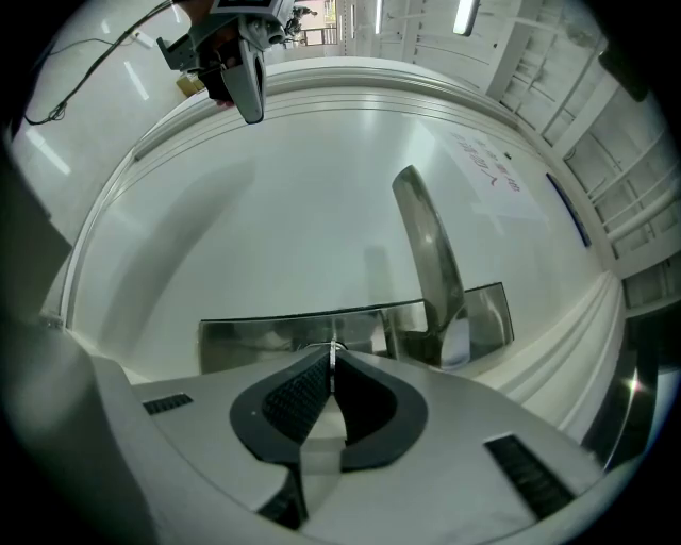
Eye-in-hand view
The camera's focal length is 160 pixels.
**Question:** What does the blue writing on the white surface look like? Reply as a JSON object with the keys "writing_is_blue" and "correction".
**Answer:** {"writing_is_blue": false, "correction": "The writing on the white surface is red or pinkish, not blue."}

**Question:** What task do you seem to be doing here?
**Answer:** Handling a metal handle and plate

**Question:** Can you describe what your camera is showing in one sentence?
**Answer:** A fisheye view looks past my gripper at a shiny metal plate with a curved, handle-like metal piece against a broad white surface, with another gripper-like device at the upper left.

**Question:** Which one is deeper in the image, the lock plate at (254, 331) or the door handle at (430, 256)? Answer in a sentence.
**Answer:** As for the door handle at (430, 256) and the lock plate at (254, 331), the farther away is the lock plate.

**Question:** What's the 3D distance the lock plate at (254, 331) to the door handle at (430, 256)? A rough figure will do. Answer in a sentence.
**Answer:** The segment joining the lock plate at (254, 331) and the door handle at (430, 256) has a length of 15 cm.

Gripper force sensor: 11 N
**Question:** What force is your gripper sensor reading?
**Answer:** My gripper force sensor reads 11 N.

